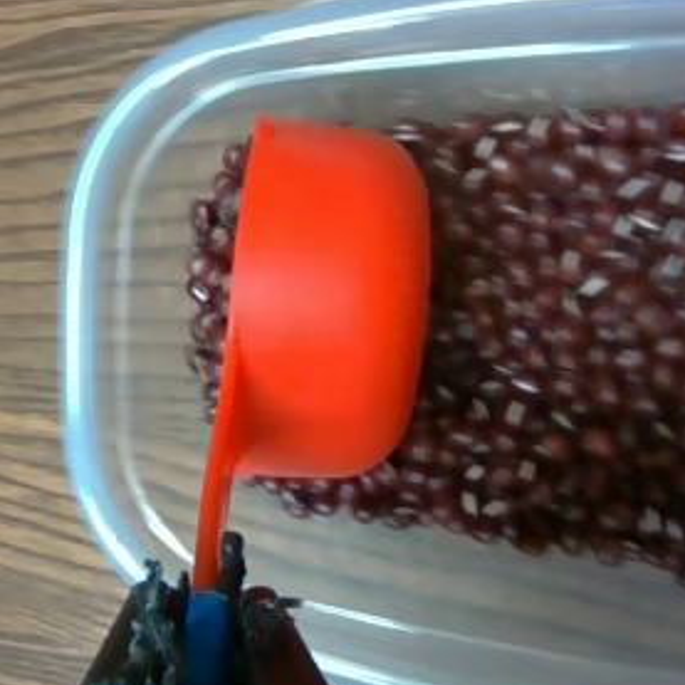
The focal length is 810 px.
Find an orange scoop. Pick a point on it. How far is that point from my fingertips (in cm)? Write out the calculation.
Where the fingertips would meet: pixel (226, 627), depth ≈ 9.5 cm
Orange scoop: pixel (330, 273), depth ≈ 13.1 cm
Forward = object depth − fingertip depth = 13.1 − 9.5 = 3.6 cm
Right of the fingertips ≈ 1.7 cm
Down from the fingertips ≈ -4.4 cm
Total distance = √(forward² + right² + down²) = √(3.6² + 1.7² + (-4.4)²) = 5.9 cm
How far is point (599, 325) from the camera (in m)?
0.165
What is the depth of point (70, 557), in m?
0.253
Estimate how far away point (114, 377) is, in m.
0.163
